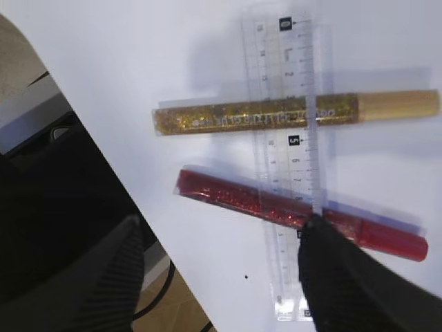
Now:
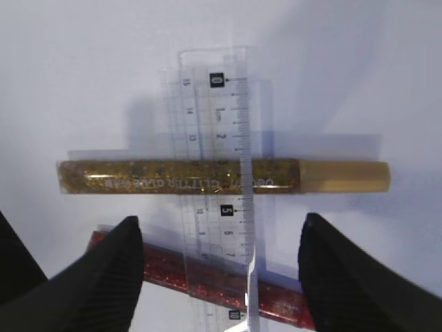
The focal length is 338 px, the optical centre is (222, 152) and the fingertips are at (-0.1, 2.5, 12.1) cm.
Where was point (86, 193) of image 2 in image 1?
[177, 134]
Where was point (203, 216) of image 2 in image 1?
[273, 147]
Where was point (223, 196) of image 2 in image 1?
[291, 128]
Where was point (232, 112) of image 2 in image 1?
[298, 51]
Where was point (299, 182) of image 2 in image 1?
[357, 111]
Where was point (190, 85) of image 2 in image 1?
[263, 30]
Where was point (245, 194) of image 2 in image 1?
[310, 125]
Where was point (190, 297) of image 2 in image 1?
[264, 220]
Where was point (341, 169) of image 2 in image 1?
[395, 97]
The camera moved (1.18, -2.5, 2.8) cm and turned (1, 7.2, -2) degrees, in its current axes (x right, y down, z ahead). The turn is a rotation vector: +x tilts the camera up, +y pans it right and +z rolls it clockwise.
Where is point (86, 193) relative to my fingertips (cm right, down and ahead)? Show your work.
Match in image 1: (177, 134)
Lens distortion: small
Corrected for the turn = (177, 134) rotated by (-1, -7.2, 2) degrees = (133, 137)
Shift in y = 137 - 193 = -56 px
Pixels from centre = 137 - 152 = -15 px
Depth = (focal length * move down - pixels from centre * move ahead) / shift = (338 * (-2.5) - (-15) * 2.8) / (-56) = (-845 - (-42)) / (-56) = -803 / (-56) = 14.3 cm
Right of the camera = (x - centre x) * depth / focal length = (86 - 222) * 14.3 / 338 = -5.8 cm
Down from the camera = (y - centre y) * depth / focal length = (193 - 152) * 14.3 / 338 = 1.7 cm
Offset = (right, down, depth) - fingertips = (-5.8, 1.7, 14.3) - (-0.1, 2.5, 12.1) = (-5.7, -0.8, 2.2) cm
Between the fingers? no
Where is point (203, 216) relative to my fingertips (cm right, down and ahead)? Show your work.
Match in image 1: (273, 147)
Lens distortion: small
Corrected for the turn = (273, 147) rotated by (-1, -7.2, 2) degrees = (230, 154)
Shift in y = 154 - 216 = -62 px
Pixels from centre = 154 - 152 = 2 px
Depth = (focal length * move down - pixels from centre * move ahead) / shift = (338 * (-2.5) - 2 * 2.8) / (-62) = (-845 - 5.6) / (-62) = -850.6 / (-62) = 13.7 cm
Right of the camera = (x - centre x) * depth / focal length = (203 - 222) * 13.7 / 338 = -0.8 cm
Down from the camera = (y - centre y) * depth / focal length = (216 - 152) * 13.7 / 338 = 2.6 cm
Offset = (right, down, depth) - fingertips = (-0.8, 2.6, 13.7) - (-0.1, 2.5, 12.1) = (-0.7, 0.1, 1.6) cm
Between the fingers? maybe
